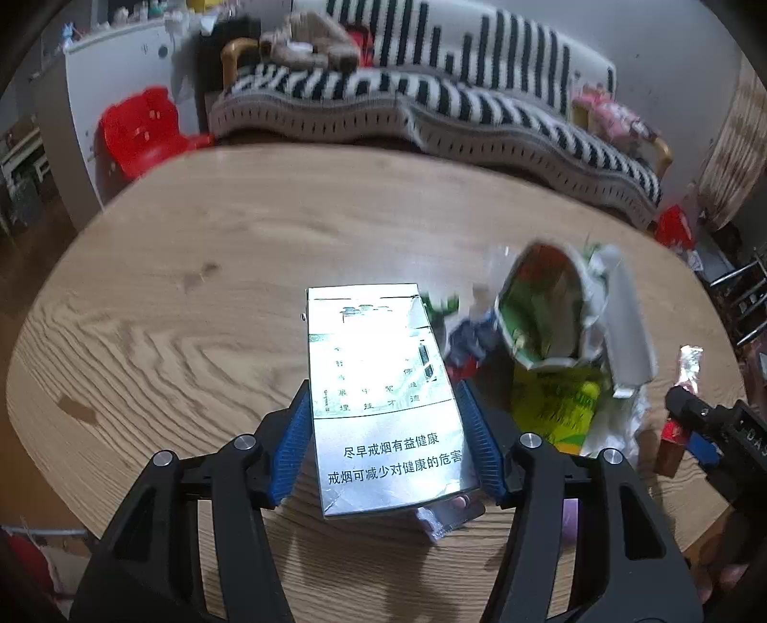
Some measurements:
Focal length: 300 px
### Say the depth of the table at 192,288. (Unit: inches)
Around 8.5 inches.

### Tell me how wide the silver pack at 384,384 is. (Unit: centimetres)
I'd say 5.5 centimetres.

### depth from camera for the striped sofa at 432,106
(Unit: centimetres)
Looks like 67.0 centimetres.

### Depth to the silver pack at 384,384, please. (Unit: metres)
0.113 metres or so.

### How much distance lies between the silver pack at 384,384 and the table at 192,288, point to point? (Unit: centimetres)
Best guess: 20.1 centimetres.

